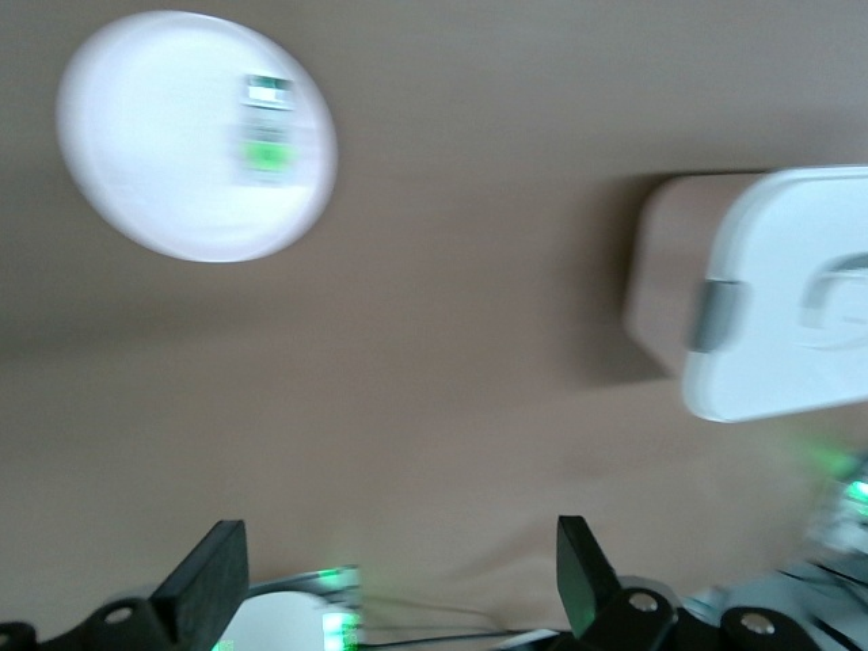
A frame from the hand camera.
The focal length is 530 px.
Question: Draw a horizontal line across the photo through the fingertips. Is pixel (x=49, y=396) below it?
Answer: No.

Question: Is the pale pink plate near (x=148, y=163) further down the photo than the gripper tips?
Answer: No.

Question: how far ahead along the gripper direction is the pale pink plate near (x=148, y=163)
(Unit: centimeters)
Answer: Approximately 26.8 centimeters.

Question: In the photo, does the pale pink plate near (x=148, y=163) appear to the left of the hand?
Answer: Yes.

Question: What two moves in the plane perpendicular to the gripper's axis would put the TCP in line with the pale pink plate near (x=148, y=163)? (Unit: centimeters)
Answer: 22.2 centimeters left / 17.4 centimeters up.

